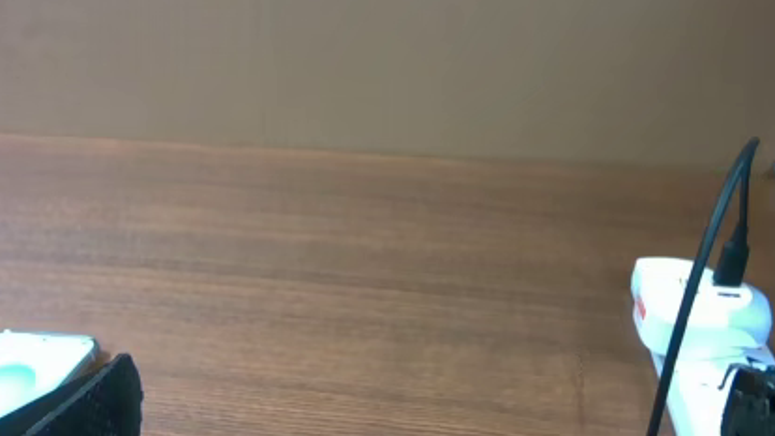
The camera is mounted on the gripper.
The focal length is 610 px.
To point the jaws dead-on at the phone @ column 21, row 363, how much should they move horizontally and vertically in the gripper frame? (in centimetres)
23.6 centimeters left and 17.0 centimeters down
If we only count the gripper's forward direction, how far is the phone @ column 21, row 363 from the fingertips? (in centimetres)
19.3 centimeters
